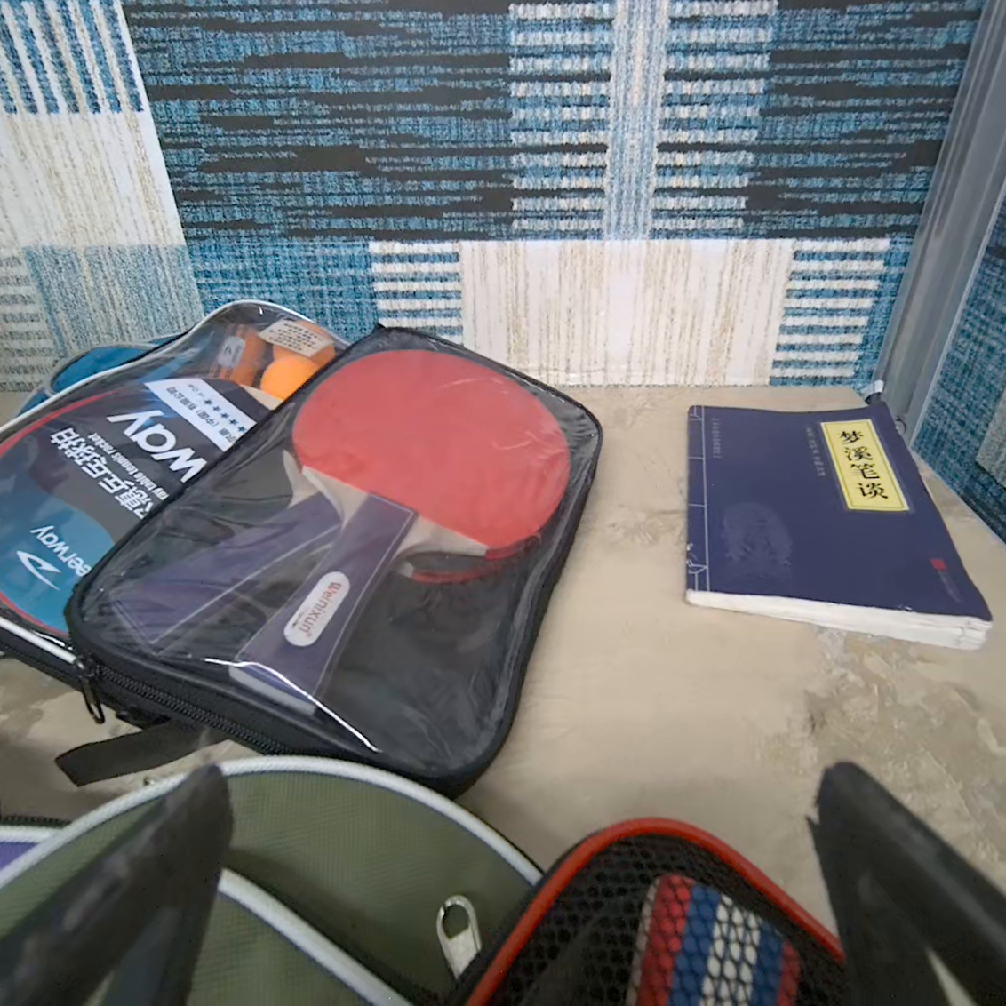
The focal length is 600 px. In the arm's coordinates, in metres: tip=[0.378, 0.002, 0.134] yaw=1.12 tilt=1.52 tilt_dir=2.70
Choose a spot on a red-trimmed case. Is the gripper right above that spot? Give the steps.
Red-trimmed case: at (615, 874)
Going straight down, the gripper lands at: (530, 983)
Offset right in the picture ≈ 0.019 m
Offset up in the picture ≈ 0.019 m
Picture right, in the arm's axes = (cos(yaw), sin(yaw)) = (cos(1.12), sin(1.12)) = (0.436, 0.900)
Picture up, in the arm's axes = (-sin(yaw), cos(yaw)) = (-0.900, 0.436)
Move = offset right · picture right + offset up · picture up = 0.019 · (0.436, 0.900) + 0.019 · (-0.900, 0.436) = (-0.009, 0.025) m
Goal = tip + move = (0.378, 0.002) + (-0.009, 0.025) = (0.369, 0.027) m
Length of the move = √((-0.009)² + 0.025²) = 0.027 m
Lined up (within 0.02 m)? 0.027 ≥ 0.02, so no
